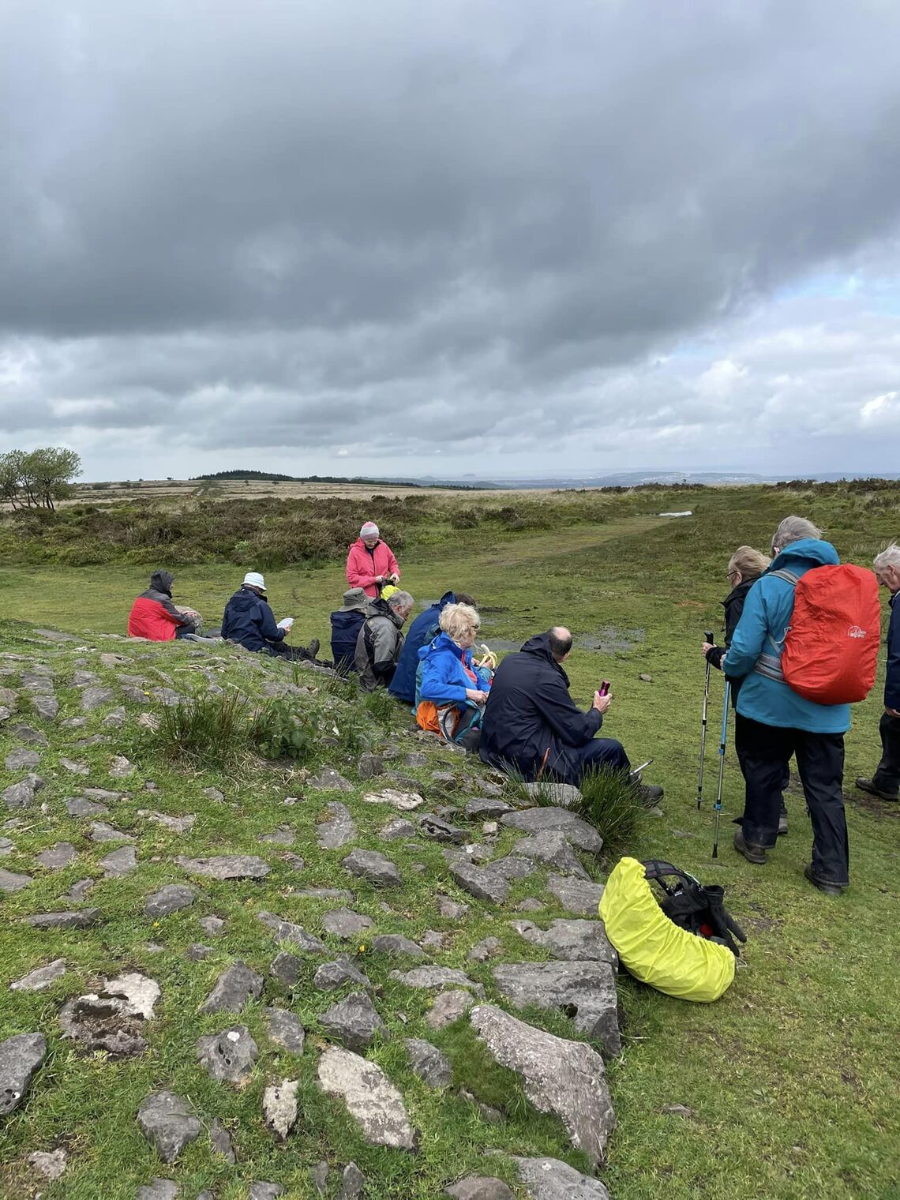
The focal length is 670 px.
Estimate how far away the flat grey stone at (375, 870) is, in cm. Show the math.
Edges: (344, 858), (402, 883)
True span: about 37.5 cm
Span in the image = sqrt((402 - 344)^2 + (883 - 858)^2) = 63 px
Distance = focal length * true span / span in the image = 670 * 37.5 / 63 = 398.8 cm
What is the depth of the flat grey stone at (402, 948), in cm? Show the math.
Edges: (372, 945), (423, 950)
True span: about 25.4 cm
Span in the image = sqrt((423 - 372)^2 + (950 - 945)^2) = 51 px
Distance = focal length * true span / span in the image = 670 * 25.4 / 51 = 333.7 cm
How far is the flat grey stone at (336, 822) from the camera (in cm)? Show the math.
Edges: (335, 801), (335, 849)
True span: about 31.8 cm
Span in the image = 849 - 801 = 48 px
Distance = focal length * true span / span in the image = 670 * 31.8 / 48 = 443.9 cm
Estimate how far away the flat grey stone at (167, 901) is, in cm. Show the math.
Edges: (144, 912), (195, 891)
True span: about 27.3 cm
Span in the image = sqrt((195 - 144)^2 + (912 - 891)^2) = 55 px
Distance = focal length * true span / span in the image = 670 * 27.3 / 55 = 332.6 cm
